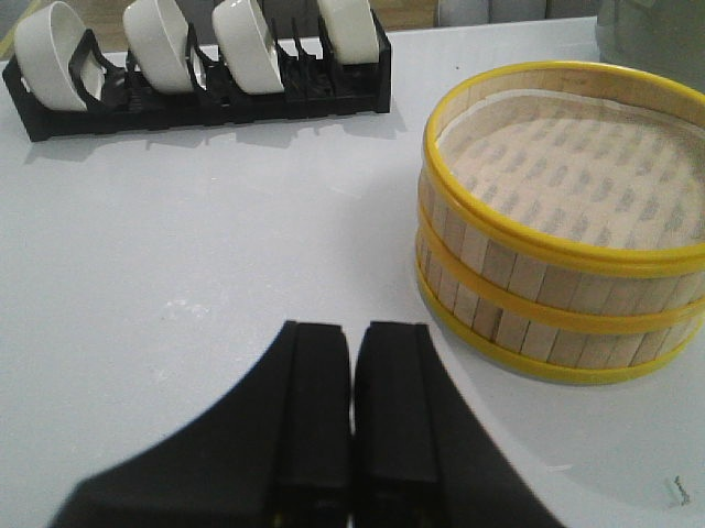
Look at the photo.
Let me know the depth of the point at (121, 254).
around 0.471 m
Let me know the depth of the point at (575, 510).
around 0.314 m
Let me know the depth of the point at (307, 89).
around 0.636 m
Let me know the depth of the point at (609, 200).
around 0.372 m
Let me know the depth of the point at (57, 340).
around 0.404 m
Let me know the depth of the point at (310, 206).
around 0.519 m
